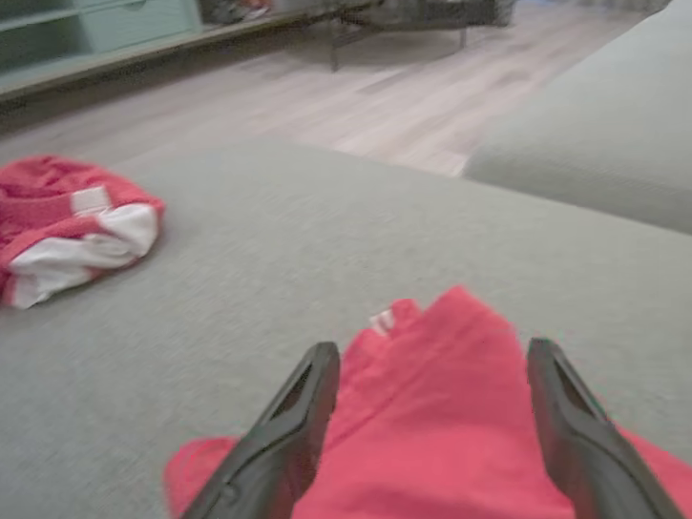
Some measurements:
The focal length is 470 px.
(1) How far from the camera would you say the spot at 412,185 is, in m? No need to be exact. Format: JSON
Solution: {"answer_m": 0.4}
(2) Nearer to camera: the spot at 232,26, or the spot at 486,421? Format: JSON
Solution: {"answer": "spot at 486,421"}
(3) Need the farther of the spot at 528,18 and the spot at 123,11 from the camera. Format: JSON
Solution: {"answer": "spot at 528,18"}
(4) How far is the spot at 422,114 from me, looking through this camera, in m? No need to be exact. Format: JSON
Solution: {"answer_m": 1.6}
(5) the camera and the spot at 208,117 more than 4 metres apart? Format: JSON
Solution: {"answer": false}
